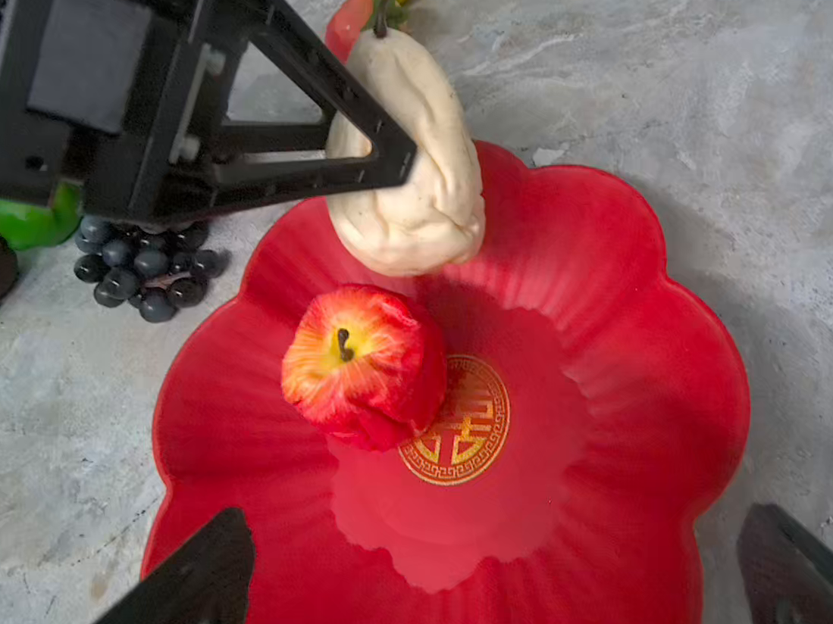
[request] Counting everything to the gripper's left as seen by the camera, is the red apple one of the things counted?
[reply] yes
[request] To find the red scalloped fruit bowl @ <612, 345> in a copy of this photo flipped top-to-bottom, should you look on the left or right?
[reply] right
